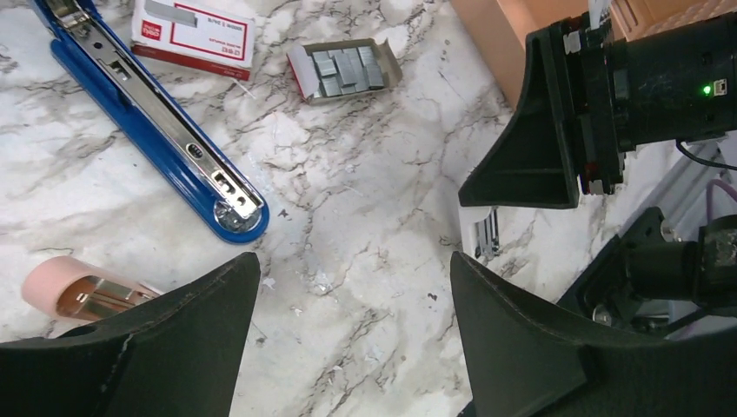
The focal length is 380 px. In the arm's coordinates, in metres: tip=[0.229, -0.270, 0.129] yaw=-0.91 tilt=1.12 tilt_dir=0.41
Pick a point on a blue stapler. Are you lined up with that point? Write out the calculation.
Blue stapler: at (90, 52)
Spot straight below the gripper: (279, 270)
Error right in the picture: about -0.111 m
Error up in the picture: about 0.108 m
Picture right, in the arm's axes = (cos(yaw), sin(yaw)) = (cos(-0.91), sin(-0.91)) = (0.614, -0.790)
Picture up, in the arm's axes = (-sin(yaw), cos(yaw)) = (0.790, 0.614)
Move = error right * picture right + error up * picture up = -0.111 * (0.614, -0.790) + 0.108 * (0.790, 0.614) = (0.017, 0.154) m
New position = tip + move = (0.229, -0.270) + (0.017, 0.154) = (0.246, -0.116) m
Length of the move = sqrt(0.017^2 + 0.154^2) = 0.155 m
Lined up (within 0.02 m)? 0.155 >= 0.02, so no
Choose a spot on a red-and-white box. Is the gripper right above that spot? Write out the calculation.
Red-and-white box: at (190, 35)
Spot straight below the gripper: (279, 270)
Error right in the picture: about -0.067 m
Error up in the picture: about 0.139 m
Picture right, in the arm's axes = (cos(yaw), sin(yaw)) = (cos(-0.91), sin(-0.91)) = (0.614, -0.790)
Picture up, in the arm's axes = (-sin(yaw), cos(yaw)) = (0.790, 0.614)
Move = error right * picture right + error up * picture up = -0.067 * (0.614, -0.790) + 0.139 * (0.790, 0.614) = (0.069, 0.138) m
New position = tip + move = (0.229, -0.270) + (0.069, 0.138) = (0.298, -0.132) m
Length of the move = sqrt(0.069^2 + 0.138^2) = 0.154 m
Lined up (within 0.02 m)? 0.154 >= 0.02, so no
